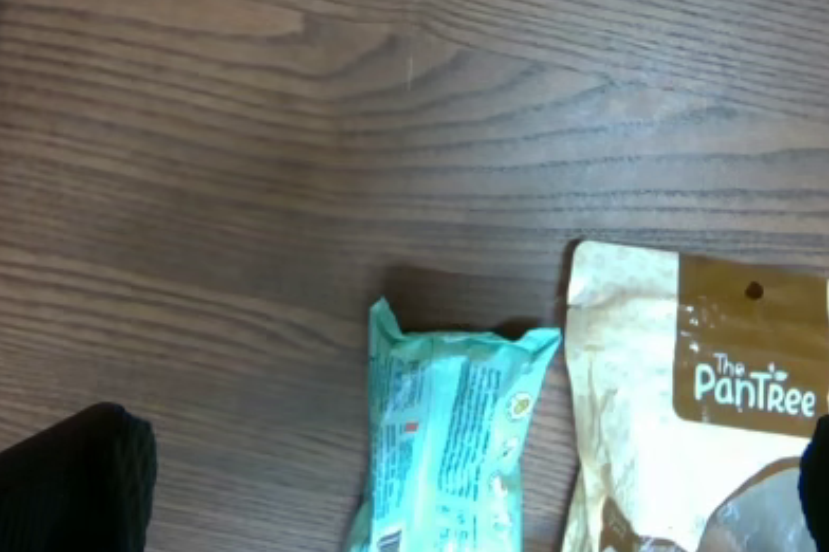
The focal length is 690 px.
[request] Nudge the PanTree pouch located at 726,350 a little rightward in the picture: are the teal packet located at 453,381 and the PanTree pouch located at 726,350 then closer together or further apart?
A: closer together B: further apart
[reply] B: further apart
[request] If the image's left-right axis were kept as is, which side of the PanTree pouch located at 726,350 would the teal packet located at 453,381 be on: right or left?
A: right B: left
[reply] B: left
